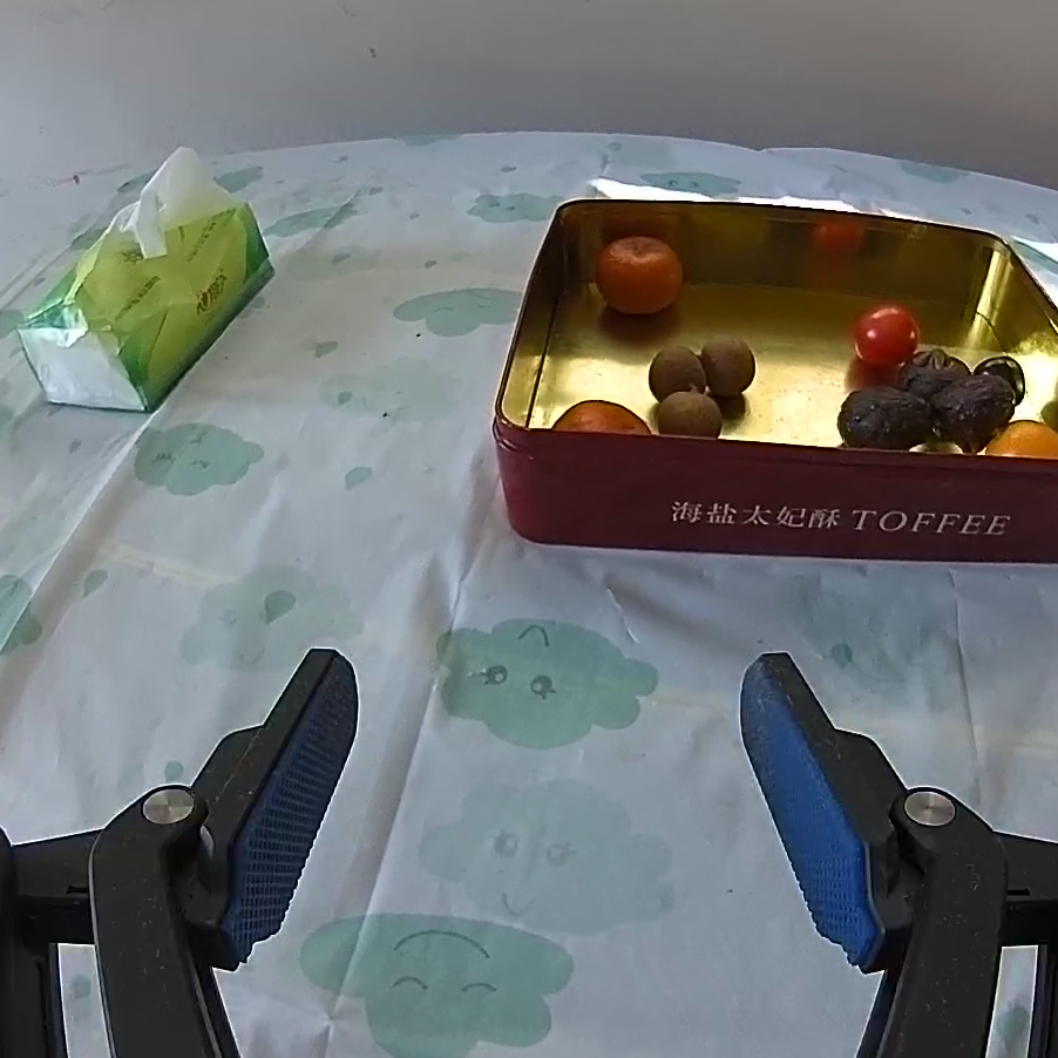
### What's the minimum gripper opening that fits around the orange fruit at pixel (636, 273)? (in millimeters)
43 mm

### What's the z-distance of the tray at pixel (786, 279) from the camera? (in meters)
0.356 m

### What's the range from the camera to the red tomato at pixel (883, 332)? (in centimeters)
29.5 cm

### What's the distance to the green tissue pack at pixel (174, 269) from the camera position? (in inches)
13.3 in

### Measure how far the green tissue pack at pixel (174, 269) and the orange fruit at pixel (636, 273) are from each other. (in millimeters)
242 mm

